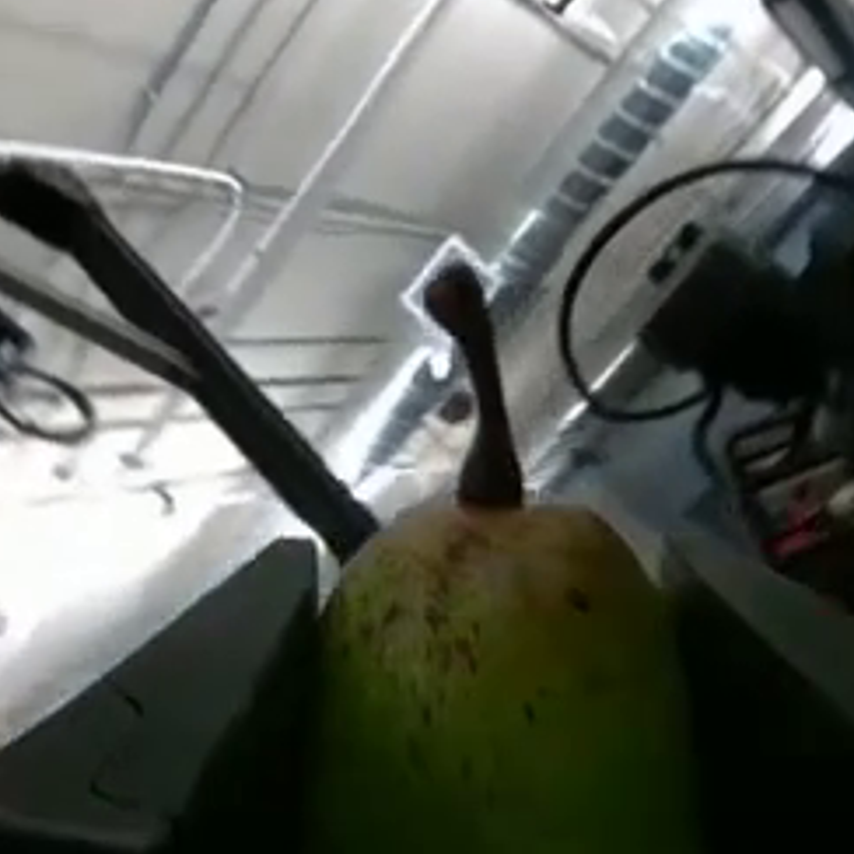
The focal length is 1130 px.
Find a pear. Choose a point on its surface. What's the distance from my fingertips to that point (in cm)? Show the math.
Where the fingertips would meet: pixel (482, 578), depth ~ 10.9 cm
Pear: pixel (502, 834), depth ~ 8.2 cm
Ahead = object depth - fingertip depth = 8.2 - 10.9 = -2.7 cm
Right of the fingertips ~ -0.1 cm
Down from the fingertips ~ 1.4 cm
Distance = sqrt(ahead**2 + right**2 + down**2) = sqrt((-2.7)**2 + (-0.1)**2 + 1.4**2) = 3.0 cm
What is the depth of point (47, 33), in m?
2.56
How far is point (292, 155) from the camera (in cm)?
346.7
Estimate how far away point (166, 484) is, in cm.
380.5
